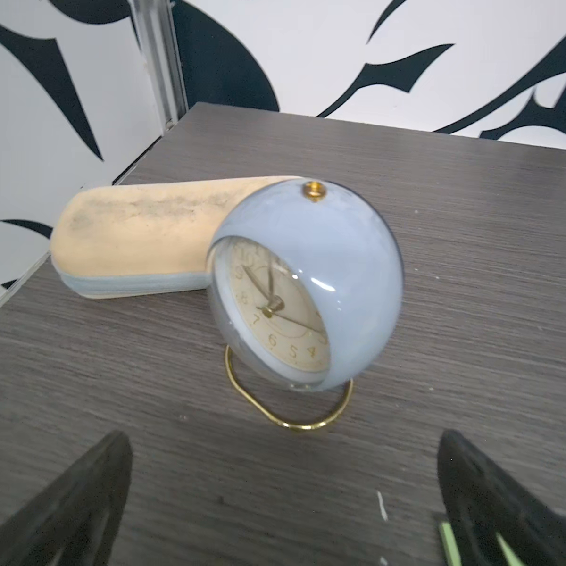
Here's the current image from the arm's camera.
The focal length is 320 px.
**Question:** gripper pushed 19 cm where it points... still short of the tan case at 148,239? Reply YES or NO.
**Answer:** NO

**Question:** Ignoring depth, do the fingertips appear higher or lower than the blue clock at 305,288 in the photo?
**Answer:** lower

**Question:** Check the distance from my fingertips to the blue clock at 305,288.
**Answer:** 4.8 cm

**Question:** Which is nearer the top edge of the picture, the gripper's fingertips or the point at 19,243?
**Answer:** the point at 19,243

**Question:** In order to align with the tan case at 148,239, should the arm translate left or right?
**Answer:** left

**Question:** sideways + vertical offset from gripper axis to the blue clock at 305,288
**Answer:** 1.0 cm to the right, then 3.5 cm up

